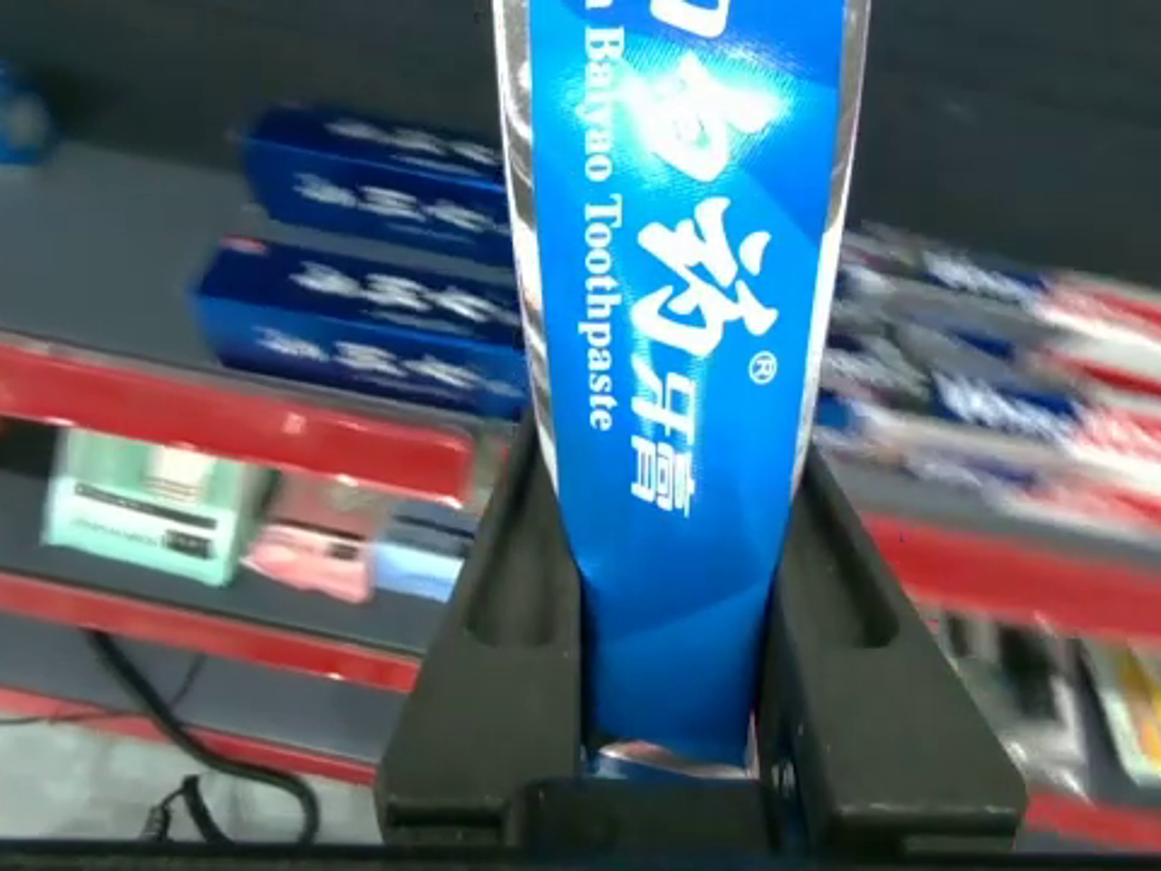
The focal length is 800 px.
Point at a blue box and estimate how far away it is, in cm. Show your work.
Pixel: (393, 182)
Edge pixels: (372, 235), (394, 123)
Size in pixels = sqrt((394 - 372)**2 + (235 - 123)**2) = 114 px
Physical size ~ 6.0 cm
Depth = focal length * physical size / size in pixels = 800 * 6.0 / 114 = 42.1 cm
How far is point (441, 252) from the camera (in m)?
0.445
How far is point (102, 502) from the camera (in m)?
0.748
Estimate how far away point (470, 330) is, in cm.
34.7
